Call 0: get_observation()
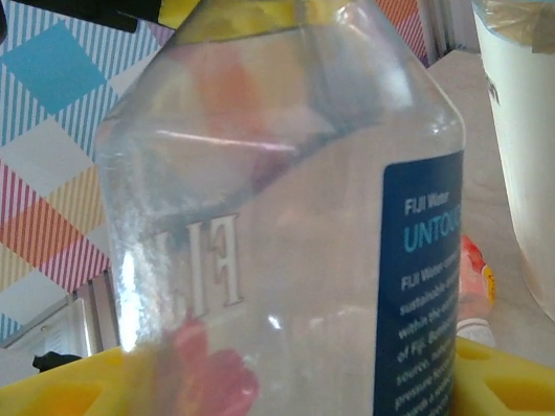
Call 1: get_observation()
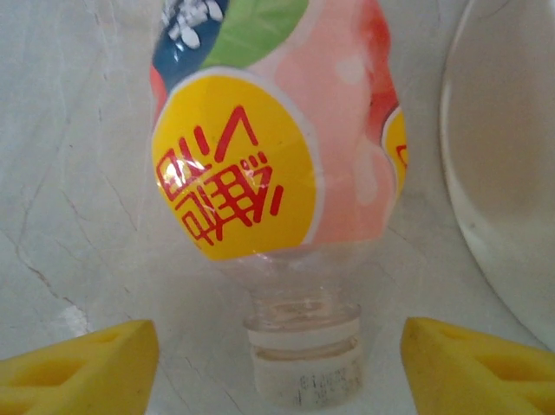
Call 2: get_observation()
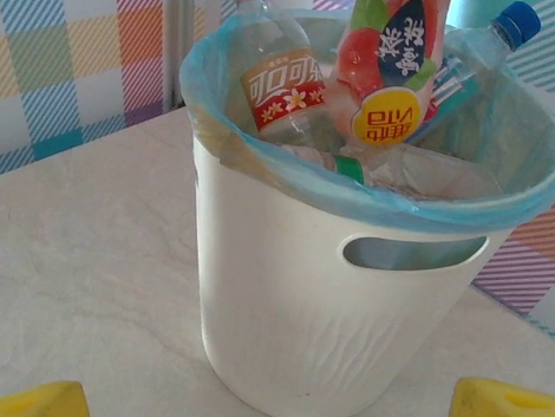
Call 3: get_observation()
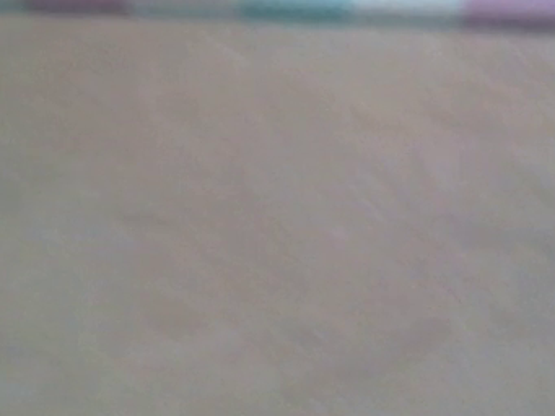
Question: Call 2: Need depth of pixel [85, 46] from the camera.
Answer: It's about 71.3 cm away.

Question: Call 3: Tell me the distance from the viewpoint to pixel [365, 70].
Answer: Close to 45.8 cm.

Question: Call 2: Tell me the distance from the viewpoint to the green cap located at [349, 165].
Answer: Somewhere near 27.3 cm.

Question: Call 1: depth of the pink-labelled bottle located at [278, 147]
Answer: I'd estimate 6.7 cm.

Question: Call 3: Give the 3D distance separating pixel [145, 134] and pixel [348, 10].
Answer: Best guess: 20.0 cm.

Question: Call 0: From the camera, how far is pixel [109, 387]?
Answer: It's roughly 6.9 cm from the lens.

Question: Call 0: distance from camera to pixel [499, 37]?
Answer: 19.2 cm.

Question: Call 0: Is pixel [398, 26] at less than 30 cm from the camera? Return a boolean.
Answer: false

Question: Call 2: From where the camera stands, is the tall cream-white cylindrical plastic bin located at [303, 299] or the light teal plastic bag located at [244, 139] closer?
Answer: The nearer one is the light teal plastic bag.

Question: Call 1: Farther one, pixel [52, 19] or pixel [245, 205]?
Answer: That's pixel [52, 19].

